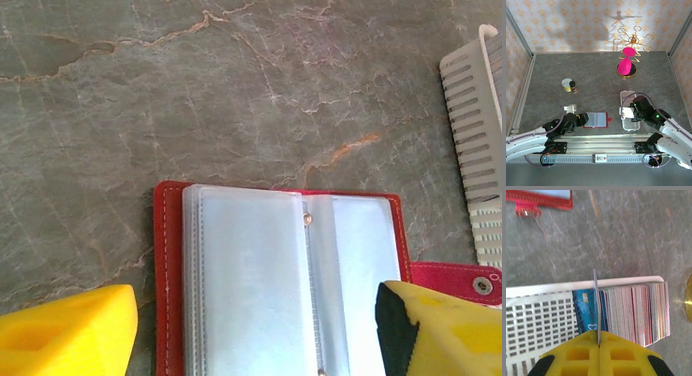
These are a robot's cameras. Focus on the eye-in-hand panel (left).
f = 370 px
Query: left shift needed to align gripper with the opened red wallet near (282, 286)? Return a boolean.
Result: False
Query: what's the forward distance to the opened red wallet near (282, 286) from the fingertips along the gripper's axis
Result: Approximately 2.0 in
